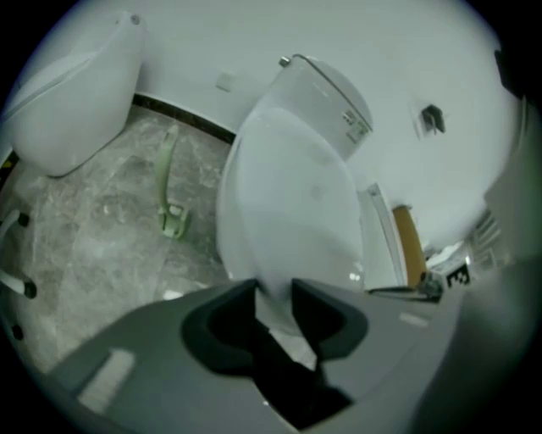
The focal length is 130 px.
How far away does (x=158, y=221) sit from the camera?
403 mm

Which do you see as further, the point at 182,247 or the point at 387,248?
the point at 387,248

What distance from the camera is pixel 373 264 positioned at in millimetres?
577

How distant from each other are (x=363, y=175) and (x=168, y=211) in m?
1.147

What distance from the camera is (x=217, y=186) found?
60.5cm

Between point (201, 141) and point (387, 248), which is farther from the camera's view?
point (201, 141)

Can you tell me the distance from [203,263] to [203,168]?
0.470 metres

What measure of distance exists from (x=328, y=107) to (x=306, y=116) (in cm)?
7.6

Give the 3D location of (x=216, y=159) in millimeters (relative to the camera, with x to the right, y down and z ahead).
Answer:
(-320, -337, 661)

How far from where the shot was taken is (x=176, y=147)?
0.544 metres

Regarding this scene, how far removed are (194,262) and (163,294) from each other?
167 mm

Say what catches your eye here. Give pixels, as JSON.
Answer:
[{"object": "toilet lid", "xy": [288, 203]}]

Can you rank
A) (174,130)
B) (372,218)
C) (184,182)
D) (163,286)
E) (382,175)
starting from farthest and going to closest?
(382,175) > (372,218) > (184,182) > (163,286) > (174,130)

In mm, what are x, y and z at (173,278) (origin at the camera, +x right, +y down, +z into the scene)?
(-358, 217, 369)

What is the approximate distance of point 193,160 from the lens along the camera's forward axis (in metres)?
0.579

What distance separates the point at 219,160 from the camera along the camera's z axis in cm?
67.2

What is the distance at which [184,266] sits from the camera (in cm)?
40.7

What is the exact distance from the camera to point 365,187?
913 mm
